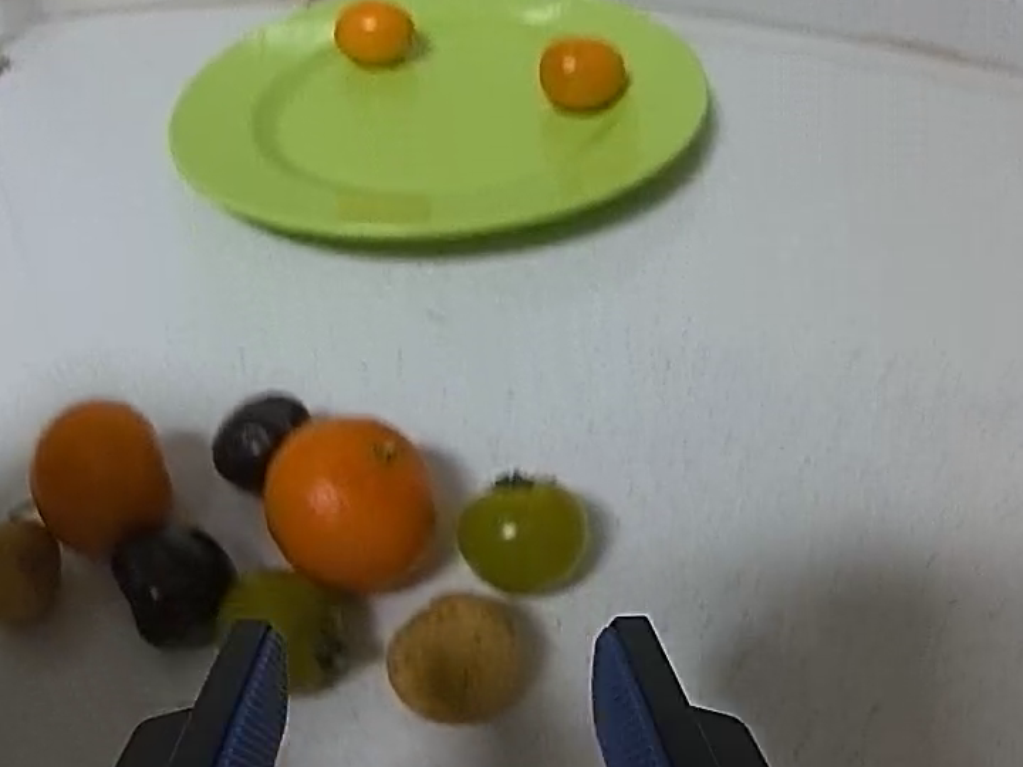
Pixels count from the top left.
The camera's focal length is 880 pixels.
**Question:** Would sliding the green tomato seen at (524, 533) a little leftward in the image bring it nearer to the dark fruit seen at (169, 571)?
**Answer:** yes

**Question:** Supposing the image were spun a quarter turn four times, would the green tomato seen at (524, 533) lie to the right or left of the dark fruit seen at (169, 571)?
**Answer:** right

